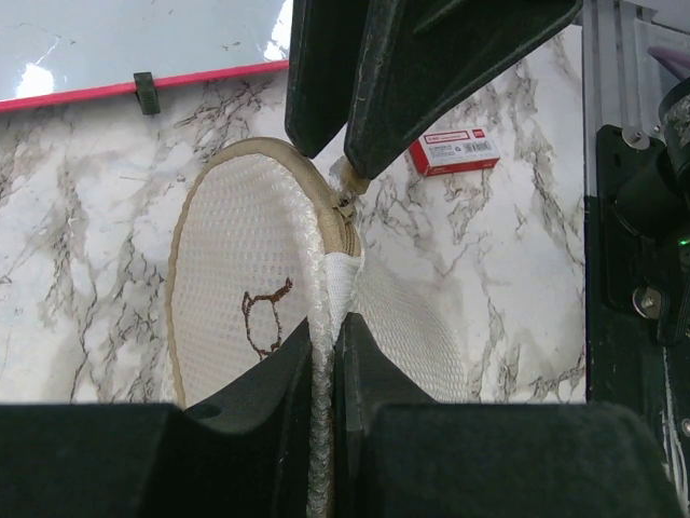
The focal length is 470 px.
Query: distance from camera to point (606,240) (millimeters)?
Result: about 397 millimeters
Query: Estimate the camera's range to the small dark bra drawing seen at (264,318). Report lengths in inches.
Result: about 6.7 inches
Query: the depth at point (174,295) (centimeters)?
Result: about 22.8 centimeters
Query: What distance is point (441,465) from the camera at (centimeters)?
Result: about 3.1 centimeters
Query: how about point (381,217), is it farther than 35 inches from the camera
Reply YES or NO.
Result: NO
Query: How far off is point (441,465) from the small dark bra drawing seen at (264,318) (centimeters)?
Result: about 14.3 centimeters
